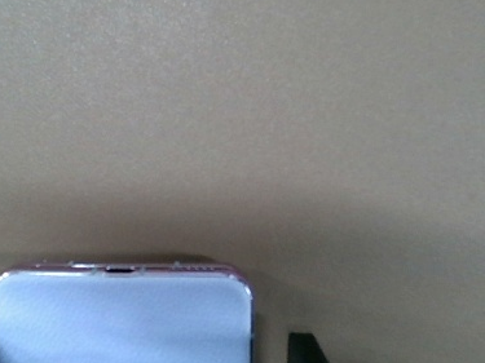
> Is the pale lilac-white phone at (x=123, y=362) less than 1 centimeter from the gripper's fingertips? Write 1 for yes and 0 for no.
0
